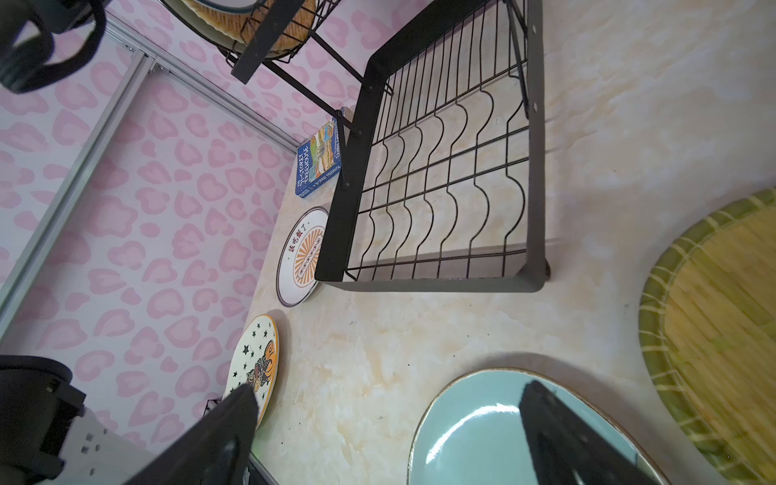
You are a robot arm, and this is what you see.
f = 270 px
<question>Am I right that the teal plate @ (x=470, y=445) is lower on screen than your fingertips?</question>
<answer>Yes.</answer>
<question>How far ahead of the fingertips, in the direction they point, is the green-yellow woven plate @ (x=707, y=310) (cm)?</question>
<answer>Around 7 centimeters forward.</answer>
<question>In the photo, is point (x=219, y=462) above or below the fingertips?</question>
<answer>In the photo, point (x=219, y=462) is below the fingertips.</answer>
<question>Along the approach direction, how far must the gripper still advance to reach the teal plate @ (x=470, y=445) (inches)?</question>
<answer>3 inches from the fingertips.</answer>
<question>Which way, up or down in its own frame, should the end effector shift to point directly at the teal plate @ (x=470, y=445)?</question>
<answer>You'd move down.</answer>
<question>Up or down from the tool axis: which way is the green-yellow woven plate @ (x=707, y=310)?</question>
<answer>Shift down.</answer>
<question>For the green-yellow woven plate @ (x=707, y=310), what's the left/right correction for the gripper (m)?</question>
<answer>It comes to 0.20 meters to the right.</answer>
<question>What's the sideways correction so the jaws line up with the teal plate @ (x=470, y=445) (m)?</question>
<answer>Maybe 0.08 meters to the right.</answer>
